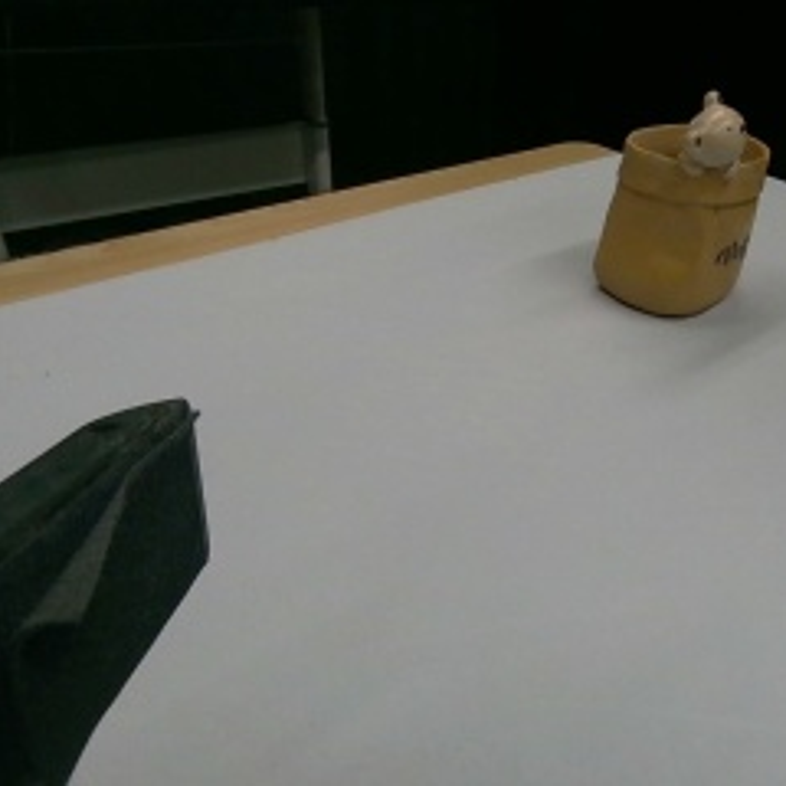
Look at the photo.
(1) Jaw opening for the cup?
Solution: 0.073 meters.
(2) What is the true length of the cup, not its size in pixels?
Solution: 0.107 meters.
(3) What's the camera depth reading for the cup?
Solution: 0.344 meters.
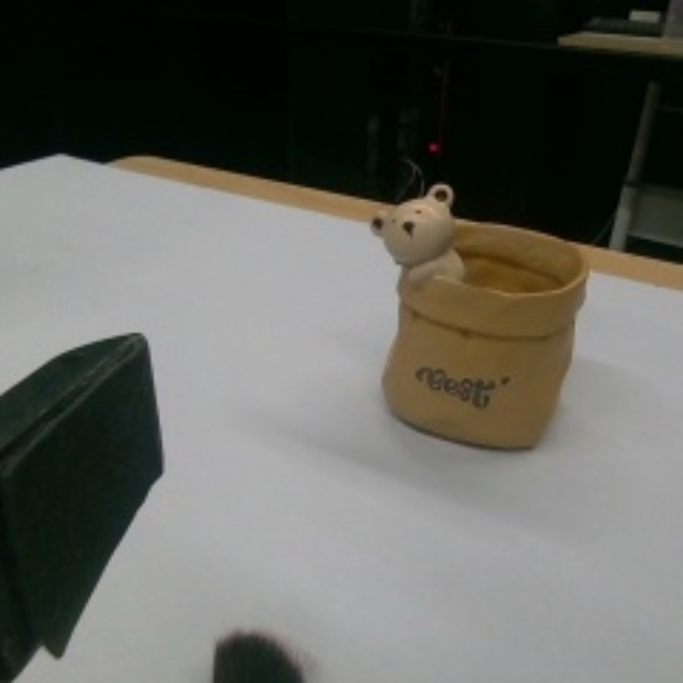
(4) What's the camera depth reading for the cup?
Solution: 0.239 meters.
